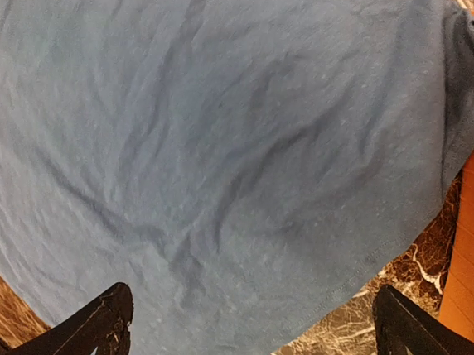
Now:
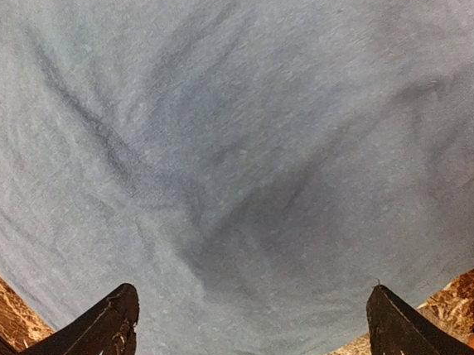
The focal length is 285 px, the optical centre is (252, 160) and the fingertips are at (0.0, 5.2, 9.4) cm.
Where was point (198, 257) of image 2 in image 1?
[169, 276]
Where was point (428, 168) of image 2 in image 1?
[312, 191]
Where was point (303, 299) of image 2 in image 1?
[252, 298]
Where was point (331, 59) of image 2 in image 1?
[222, 138]
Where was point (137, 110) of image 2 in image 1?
[115, 192]
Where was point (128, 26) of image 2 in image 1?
[98, 143]
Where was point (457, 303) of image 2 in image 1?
[403, 287]
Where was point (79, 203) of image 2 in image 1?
[91, 254]
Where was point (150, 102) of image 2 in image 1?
[121, 185]
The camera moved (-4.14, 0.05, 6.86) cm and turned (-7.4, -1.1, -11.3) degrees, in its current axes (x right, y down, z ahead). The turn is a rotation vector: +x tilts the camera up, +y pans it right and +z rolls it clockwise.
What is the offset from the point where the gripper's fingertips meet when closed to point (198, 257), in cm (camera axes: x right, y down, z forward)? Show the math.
In image 1: (169, 276)
Lens distortion: too large to triangulate
Depth ≈ 12.6 cm
Right of the camera ≈ -2.5 cm
Down from the camera ≈ 4.5 cm
Offset = (right, down, depth) − fingertips = (-2.5, 4.5, 12.6) − (0.0, 5.2, 9.4) = (-2.5, -0.7, 3.2) cm
Is that point where the fingertips would close? no
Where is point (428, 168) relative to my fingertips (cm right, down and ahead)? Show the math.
In image 1: (312, 191)
Lens distortion: too large to triangulate
Depth ≈ 11.8 cm
Right of the camera ≈ 8.4 cm
Down from the camera ≈ 0.4 cm
Offset = (right, down, depth) − fingertips = (8.4, 0.4, 11.8) − (0.0, 5.2, 9.4) = (8.4, -4.8, 2.4) cm
Is that point where the fingertips would close? no
